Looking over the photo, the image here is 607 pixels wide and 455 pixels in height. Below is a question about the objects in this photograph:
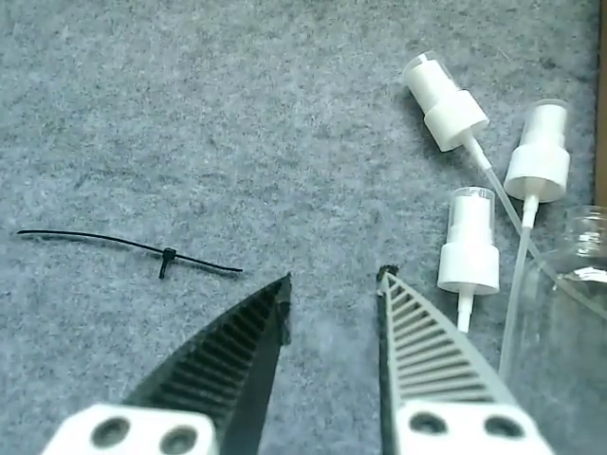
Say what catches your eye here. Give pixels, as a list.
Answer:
- black cable tie (169, 254)

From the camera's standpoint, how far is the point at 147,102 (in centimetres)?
21.9

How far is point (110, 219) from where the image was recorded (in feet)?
0.668

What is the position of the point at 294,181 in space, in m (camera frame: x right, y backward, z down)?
(-0.004, -0.200, -0.021)

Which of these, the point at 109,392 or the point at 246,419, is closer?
the point at 246,419

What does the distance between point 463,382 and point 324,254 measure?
107 millimetres

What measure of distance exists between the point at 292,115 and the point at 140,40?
96mm

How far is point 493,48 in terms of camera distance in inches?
8.24

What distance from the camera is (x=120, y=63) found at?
22.7 centimetres

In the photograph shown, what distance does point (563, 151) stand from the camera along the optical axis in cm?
17.4

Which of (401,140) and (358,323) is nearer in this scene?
(358,323)

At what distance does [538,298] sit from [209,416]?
0.149m

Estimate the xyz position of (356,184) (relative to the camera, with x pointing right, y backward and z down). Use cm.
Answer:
(2.4, -19.7, -1.9)

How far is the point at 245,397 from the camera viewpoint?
0.092 metres

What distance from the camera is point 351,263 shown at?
18.7 centimetres

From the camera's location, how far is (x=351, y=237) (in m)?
0.190

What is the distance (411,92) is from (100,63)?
16.3 cm

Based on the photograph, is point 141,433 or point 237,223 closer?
point 141,433
